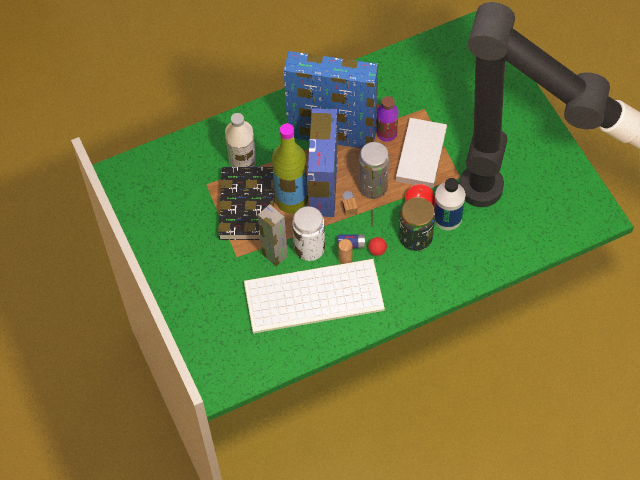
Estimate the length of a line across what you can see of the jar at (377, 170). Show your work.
True size ≈ 6.6 cm
Edges: (359, 170), (388, 170)
Size in the image = 388 - 359 = 29 px
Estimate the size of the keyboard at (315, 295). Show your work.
True size ≈ 29.9 cm
Edges: (248, 307), (378, 284)
Size in the image = sqrt((378 - 248)^2 + (307 - 284)^2) = 132 px
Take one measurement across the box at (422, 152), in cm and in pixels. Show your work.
True size ≈ 8.8 cm
Edges: (403, 148), (439, 156)
Size in the image = sqrt((439 - 403)^2 + (156 - 148)^2) = 37 px
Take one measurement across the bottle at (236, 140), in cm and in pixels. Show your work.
True size ≈ 6.2 cm
Edges: (226, 142), (253, 139)
Size in the image = sqrt((253 - 226)^2 + (142 - 139)^2) = 27 px
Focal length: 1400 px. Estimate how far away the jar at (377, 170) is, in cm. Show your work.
Distance from the camera = focal length * true size / size in the image = 1400 * 6.6 / 29 = 318.6 cm
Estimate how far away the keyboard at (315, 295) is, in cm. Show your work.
Distance from the camera = focal length * true size / size in the image = 1400 * 29.9 / 132 = 317.1 cm
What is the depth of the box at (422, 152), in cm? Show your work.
Distance from the camera = focal length * true size / size in the image = 1400 * 8.8 / 37 = 333.0 cm
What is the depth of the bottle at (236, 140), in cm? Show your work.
Distance from the camera = focal length * true size / size in the image = 1400 * 6.2 / 27 = 321.5 cm
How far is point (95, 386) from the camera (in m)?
4.09
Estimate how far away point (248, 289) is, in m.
3.18
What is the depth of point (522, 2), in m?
4.74
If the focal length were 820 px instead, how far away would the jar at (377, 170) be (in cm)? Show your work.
Distance from the camera = focal length * true size / size in the image = 820 * 6.6 / 29 = 186.6 cm
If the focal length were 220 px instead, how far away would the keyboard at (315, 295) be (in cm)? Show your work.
Distance from the camera = focal length * true size / size in the image = 220 * 29.9 / 132 = 49.8 cm
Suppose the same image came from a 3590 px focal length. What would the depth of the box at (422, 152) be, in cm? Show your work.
Distance from the camera = focal length * true size / size in the image = 3590 * 8.8 / 37 = 853.8 cm
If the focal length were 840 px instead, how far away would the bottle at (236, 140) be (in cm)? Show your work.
Distance from the camera = focal length * true size / size in the image = 840 * 6.2 / 27 = 192.9 cm
